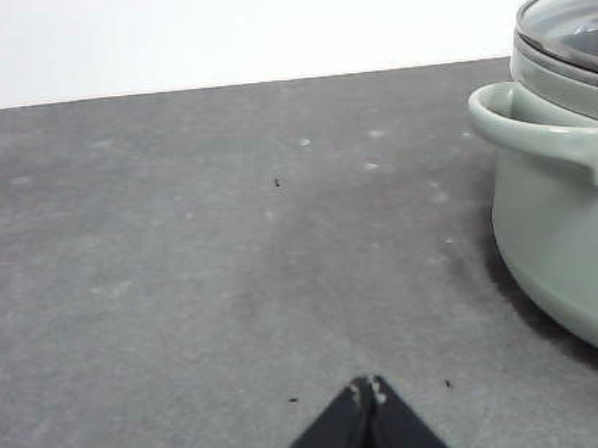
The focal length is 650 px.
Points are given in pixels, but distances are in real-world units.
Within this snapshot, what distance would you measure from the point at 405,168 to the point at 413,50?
309mm

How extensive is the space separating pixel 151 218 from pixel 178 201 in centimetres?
2.9

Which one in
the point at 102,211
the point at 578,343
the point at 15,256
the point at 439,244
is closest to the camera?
the point at 578,343

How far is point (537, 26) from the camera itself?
0.32m

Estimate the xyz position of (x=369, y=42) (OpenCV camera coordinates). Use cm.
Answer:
(8.3, -21.1, 77.2)

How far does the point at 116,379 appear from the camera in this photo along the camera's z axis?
33.4 cm

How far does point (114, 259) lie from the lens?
444 millimetres

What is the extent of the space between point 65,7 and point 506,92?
575mm

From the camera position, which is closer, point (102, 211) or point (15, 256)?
point (15, 256)

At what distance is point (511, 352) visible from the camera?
1.035 ft

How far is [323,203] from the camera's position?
0.48 meters

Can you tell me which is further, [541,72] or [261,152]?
[261,152]

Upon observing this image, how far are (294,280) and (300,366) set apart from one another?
80mm

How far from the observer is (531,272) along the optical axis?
0.31m

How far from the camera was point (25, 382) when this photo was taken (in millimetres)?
341

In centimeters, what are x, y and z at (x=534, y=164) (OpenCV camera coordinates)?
(10.5, -2.7, 28.4)

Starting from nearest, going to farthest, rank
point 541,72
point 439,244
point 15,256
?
1. point 541,72
2. point 439,244
3. point 15,256

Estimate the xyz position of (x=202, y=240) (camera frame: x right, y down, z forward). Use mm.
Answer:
(-65, 12, 453)

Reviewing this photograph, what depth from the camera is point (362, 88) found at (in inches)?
28.19

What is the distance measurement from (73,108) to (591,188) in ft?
2.05

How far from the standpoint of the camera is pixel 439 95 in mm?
669

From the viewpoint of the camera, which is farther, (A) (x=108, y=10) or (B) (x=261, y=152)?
(A) (x=108, y=10)

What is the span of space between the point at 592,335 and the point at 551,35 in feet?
0.50
